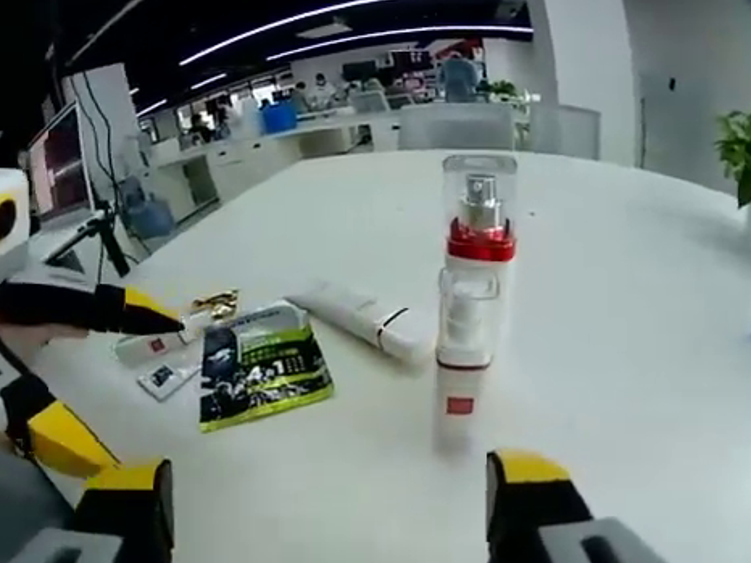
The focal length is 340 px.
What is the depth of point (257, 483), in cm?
20.8
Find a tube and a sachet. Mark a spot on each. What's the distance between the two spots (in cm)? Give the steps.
Tube: pixel (360, 315), depth ≈ 29.5 cm
Sachet: pixel (260, 373), depth ≈ 29.3 cm
Gap in the image plane ≈ 10.2 cm
Depth gap = 29.5 - 29.3 = 0.2 cm
Total distance = √(gap in the image plane² + depth gap²) = √(10.2² + 0.2²) = 10.2 cm
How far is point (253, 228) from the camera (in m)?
0.632
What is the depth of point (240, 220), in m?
0.692
